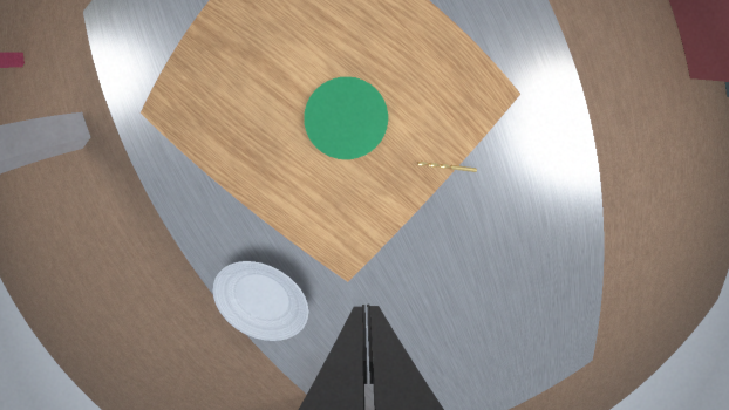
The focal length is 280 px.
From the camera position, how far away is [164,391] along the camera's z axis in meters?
1.434

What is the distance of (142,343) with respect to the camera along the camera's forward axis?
4.120ft

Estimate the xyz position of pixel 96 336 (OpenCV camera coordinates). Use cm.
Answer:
(-204.3, 101.0, 127.5)

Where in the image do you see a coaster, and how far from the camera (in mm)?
(346, 117), 308 mm

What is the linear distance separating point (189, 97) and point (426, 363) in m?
0.563

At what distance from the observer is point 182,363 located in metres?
1.296

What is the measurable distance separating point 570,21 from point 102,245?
2.476m

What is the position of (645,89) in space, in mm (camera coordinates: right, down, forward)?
(1459, -597, 845)

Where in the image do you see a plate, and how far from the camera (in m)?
(260, 301), 0.386 m

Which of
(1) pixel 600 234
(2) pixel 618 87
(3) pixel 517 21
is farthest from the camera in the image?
(2) pixel 618 87

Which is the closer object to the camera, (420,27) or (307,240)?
(420,27)

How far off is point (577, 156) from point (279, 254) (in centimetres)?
45.6

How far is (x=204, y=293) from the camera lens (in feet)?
3.657

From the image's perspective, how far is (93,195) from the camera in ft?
3.093

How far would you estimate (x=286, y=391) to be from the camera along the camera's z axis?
135.1 centimetres

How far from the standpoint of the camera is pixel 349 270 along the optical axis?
37.5 centimetres

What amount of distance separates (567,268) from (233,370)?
1650 millimetres

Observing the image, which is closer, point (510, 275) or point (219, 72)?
point (219, 72)

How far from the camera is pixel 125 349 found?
129.1cm
